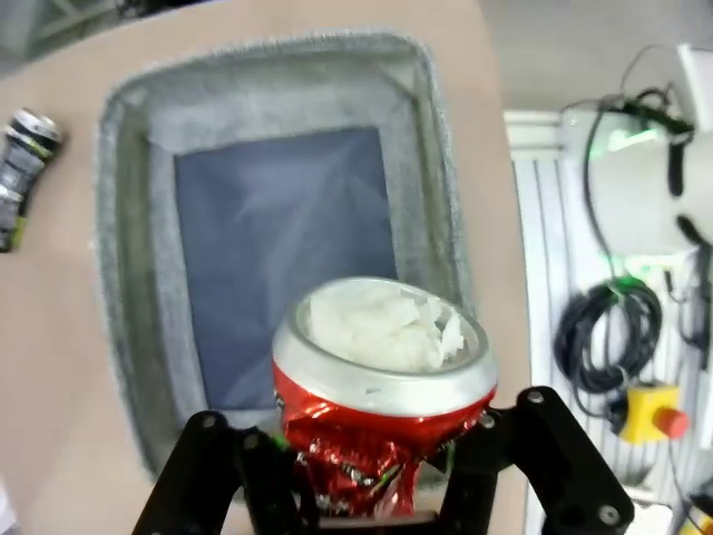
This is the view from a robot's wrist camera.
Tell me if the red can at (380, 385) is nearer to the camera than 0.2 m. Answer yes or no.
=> Yes.
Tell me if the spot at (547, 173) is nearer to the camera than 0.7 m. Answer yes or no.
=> Yes.
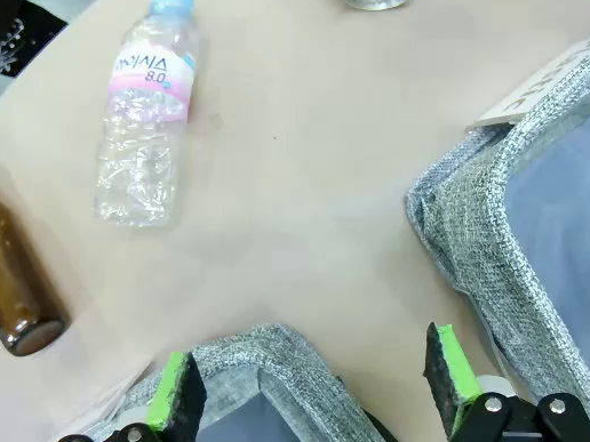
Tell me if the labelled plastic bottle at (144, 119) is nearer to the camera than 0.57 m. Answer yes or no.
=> Yes.
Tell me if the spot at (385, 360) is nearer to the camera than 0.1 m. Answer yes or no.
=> No.
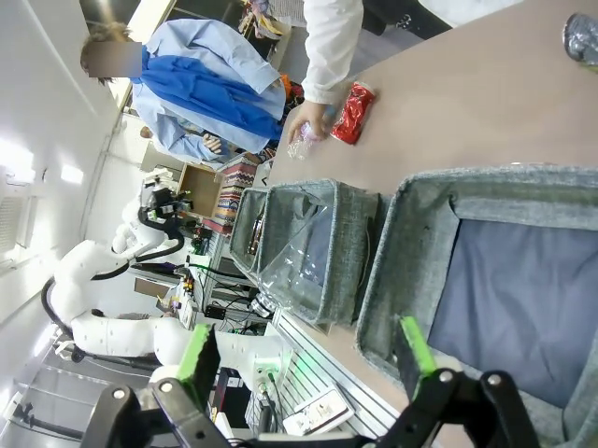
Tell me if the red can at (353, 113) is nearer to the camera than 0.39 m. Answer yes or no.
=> No.
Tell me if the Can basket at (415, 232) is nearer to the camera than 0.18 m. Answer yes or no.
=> No.
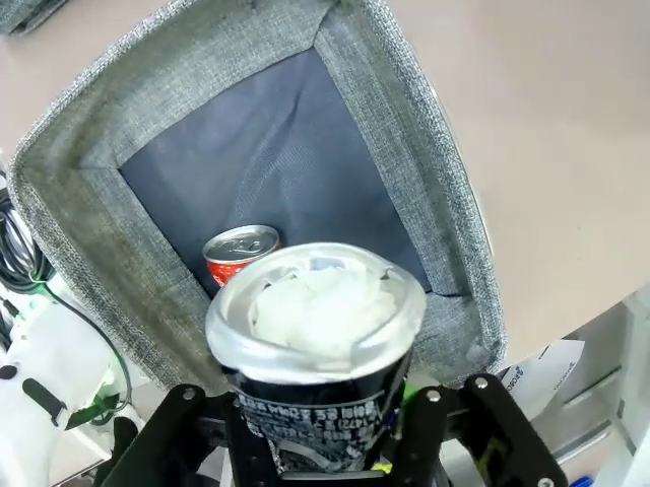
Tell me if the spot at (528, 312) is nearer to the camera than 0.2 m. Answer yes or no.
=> No.
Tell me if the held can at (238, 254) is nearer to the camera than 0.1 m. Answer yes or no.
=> No.
